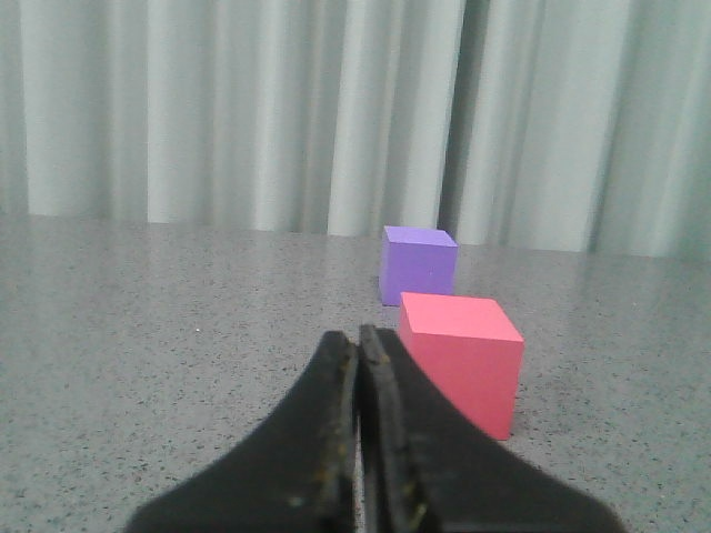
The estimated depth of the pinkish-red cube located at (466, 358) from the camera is 291 millimeters.
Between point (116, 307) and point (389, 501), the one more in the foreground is point (389, 501).
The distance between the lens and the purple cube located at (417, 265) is 478 millimeters.
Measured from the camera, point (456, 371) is 293 millimeters away.
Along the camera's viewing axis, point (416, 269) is 479 millimeters out.
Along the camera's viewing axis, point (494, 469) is 67 millimeters out.
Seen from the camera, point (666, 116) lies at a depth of 728 millimeters.
